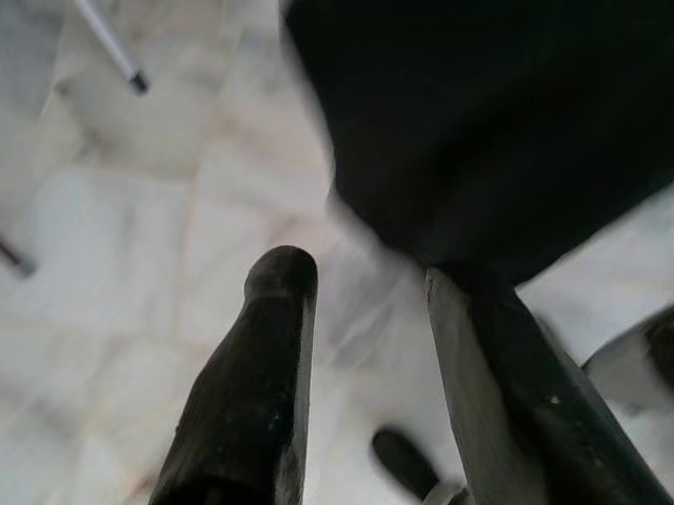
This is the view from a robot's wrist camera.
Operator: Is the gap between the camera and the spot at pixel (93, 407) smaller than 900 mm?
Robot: yes
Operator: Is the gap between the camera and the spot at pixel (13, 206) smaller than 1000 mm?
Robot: yes
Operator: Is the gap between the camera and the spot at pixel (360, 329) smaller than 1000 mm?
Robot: yes
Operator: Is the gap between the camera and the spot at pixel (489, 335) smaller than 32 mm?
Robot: no
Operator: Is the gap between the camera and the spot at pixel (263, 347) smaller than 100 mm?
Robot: yes
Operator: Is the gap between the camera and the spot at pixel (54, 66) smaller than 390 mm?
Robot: no
